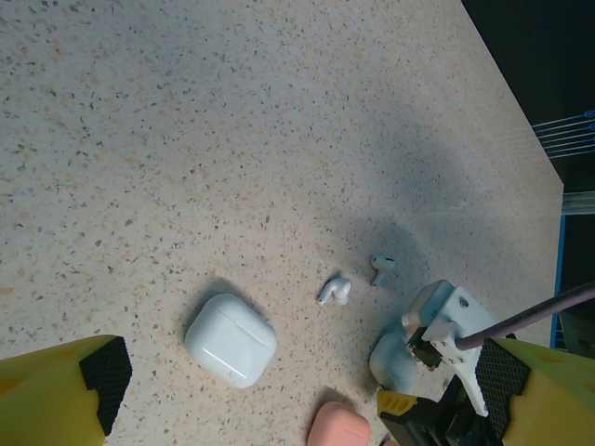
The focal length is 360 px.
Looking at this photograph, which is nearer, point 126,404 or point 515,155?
point 126,404

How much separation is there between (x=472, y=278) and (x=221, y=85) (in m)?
0.406

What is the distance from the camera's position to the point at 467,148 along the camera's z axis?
48.1 centimetres

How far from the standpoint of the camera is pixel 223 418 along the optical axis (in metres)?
0.233

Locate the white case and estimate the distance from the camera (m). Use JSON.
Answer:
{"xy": [231, 339], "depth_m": 0.217}

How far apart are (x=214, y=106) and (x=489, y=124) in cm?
45.6

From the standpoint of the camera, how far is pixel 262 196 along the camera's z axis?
259 mm

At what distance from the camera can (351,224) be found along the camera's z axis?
32.2 cm

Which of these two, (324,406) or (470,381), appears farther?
(324,406)

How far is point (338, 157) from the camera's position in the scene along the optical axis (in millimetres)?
313

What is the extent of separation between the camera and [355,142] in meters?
0.329

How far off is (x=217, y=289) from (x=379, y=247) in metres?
0.174

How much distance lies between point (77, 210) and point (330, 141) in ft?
0.647

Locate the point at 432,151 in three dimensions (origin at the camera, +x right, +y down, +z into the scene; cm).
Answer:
(15.7, -8.2, 41.9)

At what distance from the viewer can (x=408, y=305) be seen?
1.236 ft

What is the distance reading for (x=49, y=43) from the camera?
178 mm

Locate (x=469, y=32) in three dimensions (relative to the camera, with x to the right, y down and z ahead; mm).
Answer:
(238, -262, 496)

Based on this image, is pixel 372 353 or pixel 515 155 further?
pixel 515 155
